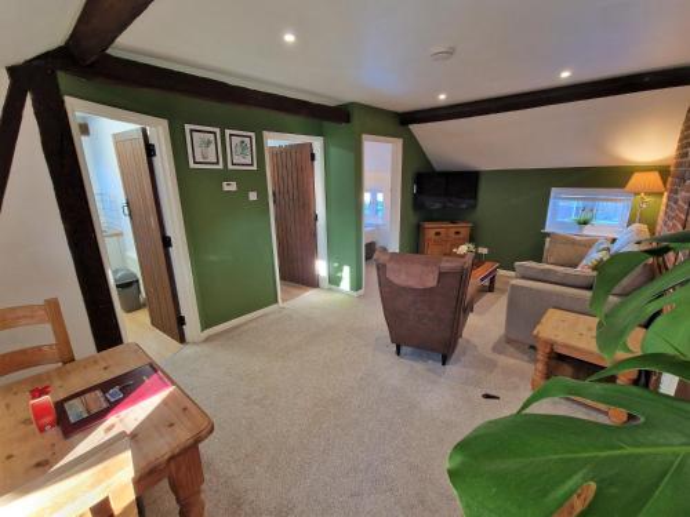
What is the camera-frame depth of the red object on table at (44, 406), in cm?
101.9
